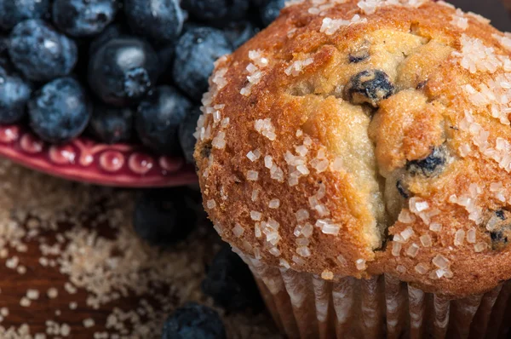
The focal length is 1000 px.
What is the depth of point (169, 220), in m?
0.214
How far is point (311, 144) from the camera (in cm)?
15.9
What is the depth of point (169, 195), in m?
0.217
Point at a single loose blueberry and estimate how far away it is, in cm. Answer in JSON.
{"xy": [198, 59], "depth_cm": 20.1}
